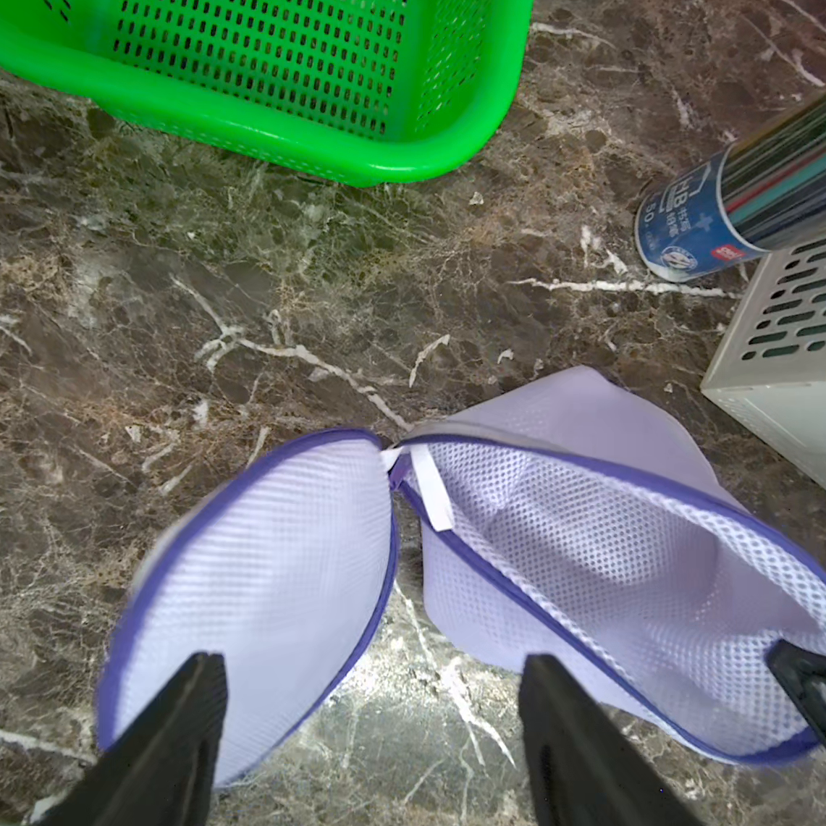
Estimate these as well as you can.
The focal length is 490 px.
Q: Move the end effector until it points at the bright green perforated plastic basket seen at (256, 52) — how far in each direction, sideways and vertical (m)? No need to be exact.
A: Left: 0.07 metres and up: 0.13 metres
Q: what is distance of the bright green perforated plastic basket seen at (256, 52) to the camera
I need it in m. No need to be exact.
A: 0.30 metres
